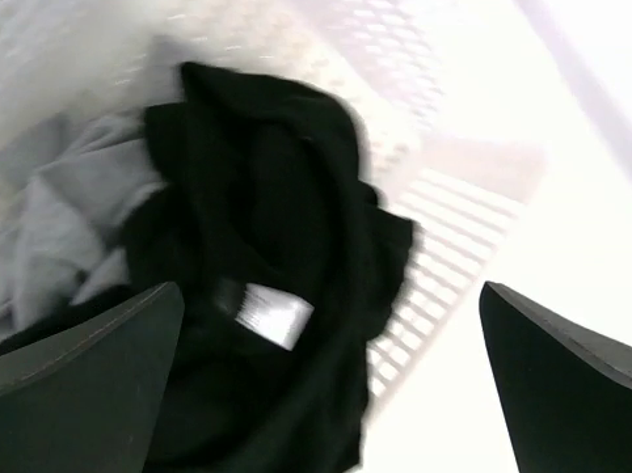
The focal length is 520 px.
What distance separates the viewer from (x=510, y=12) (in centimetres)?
36.5

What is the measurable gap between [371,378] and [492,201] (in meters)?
0.12

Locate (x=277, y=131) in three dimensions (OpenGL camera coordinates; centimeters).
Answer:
(-1.6, 4.4, -21.7)

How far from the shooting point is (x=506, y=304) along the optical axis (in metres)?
0.13

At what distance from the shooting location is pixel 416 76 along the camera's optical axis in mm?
303

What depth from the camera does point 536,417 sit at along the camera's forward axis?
10.7 centimetres

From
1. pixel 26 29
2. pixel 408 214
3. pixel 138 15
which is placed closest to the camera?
pixel 26 29

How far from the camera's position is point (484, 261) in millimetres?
278

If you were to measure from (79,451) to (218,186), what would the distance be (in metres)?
0.12

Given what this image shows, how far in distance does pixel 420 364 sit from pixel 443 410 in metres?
0.18

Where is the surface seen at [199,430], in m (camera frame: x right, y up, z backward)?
(-0.043, -0.073, -0.195)

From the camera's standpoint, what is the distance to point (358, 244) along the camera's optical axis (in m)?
0.19

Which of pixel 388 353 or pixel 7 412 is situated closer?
pixel 7 412

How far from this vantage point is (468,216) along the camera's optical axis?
0.30 metres

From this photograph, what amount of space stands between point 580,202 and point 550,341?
0.38 meters

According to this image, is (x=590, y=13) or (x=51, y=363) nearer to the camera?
(x=51, y=363)

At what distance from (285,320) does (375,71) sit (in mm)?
197

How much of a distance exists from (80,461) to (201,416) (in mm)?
104

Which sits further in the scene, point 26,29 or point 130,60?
point 130,60

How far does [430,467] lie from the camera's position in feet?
1.41

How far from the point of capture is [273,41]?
12.01 inches

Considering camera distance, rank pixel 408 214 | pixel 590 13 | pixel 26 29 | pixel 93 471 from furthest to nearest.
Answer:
pixel 590 13, pixel 408 214, pixel 26 29, pixel 93 471

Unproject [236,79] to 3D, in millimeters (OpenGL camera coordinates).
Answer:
(-39, 77, -253)
